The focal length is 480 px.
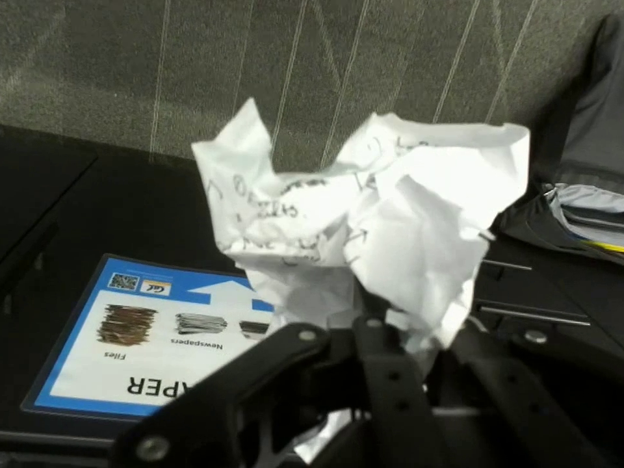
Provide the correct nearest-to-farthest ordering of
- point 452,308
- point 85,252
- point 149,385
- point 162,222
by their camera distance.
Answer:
point 452,308
point 149,385
point 85,252
point 162,222

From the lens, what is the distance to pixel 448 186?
13.4 cm

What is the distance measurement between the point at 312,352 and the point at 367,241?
3.6cm

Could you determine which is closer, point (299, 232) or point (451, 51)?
point (299, 232)

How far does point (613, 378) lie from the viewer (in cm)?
10.6

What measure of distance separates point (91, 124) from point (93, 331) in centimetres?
56.4

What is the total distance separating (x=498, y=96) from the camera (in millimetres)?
951

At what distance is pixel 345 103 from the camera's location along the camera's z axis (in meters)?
0.913

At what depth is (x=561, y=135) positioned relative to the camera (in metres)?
0.861

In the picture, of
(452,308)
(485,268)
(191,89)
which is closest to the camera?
(452,308)

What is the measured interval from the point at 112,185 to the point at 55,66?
0.902ft

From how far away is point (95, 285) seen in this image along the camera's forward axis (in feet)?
1.582

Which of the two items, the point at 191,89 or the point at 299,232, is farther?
the point at 191,89

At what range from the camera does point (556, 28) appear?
908 mm

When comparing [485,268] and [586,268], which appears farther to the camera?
[586,268]

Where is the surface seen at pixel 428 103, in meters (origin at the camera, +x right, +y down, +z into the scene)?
(0.227, -0.256, 0.937)

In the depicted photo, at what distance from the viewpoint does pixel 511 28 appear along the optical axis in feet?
2.942

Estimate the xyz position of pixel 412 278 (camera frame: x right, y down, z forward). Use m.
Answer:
(0.027, 0.012, 0.130)

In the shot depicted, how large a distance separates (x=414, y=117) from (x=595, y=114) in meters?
0.326

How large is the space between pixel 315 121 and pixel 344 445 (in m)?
0.870

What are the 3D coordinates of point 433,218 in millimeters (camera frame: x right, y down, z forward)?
(32, -4, 128)

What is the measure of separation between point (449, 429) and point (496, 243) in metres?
0.878

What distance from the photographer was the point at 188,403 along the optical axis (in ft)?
0.311
